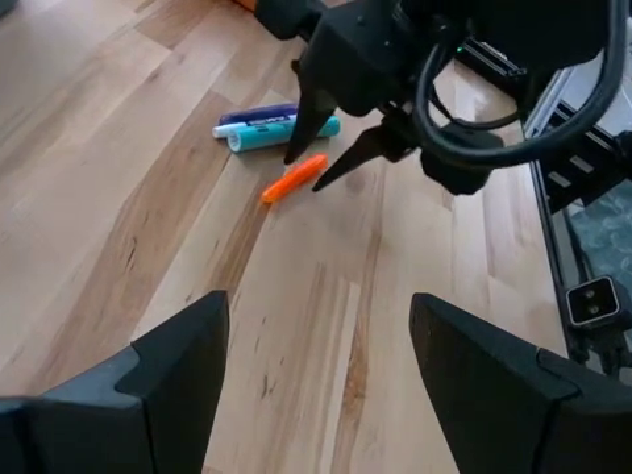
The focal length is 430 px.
gap fingertips the purple marker @ (237,117): 28 cm
